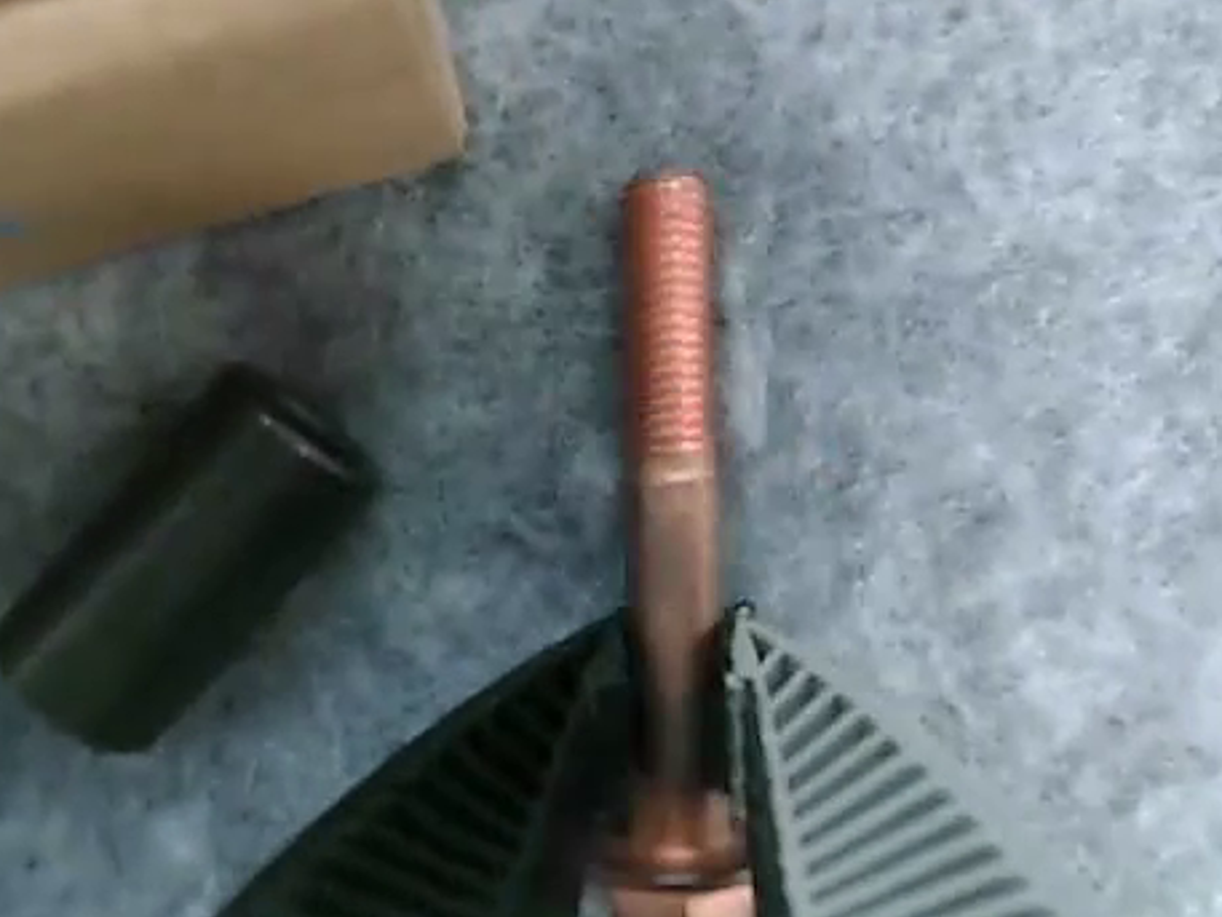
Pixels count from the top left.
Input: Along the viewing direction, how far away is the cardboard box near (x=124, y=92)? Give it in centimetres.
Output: 7.2 centimetres
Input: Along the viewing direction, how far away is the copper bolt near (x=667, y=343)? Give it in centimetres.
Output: 11.6 centimetres
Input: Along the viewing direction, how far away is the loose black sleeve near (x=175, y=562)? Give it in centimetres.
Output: 10.7 centimetres
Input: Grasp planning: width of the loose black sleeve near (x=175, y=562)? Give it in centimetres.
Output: 1.8 centimetres
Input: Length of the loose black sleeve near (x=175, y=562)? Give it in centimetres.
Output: 3.6 centimetres
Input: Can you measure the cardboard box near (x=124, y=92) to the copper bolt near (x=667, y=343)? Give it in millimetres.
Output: 55 millimetres
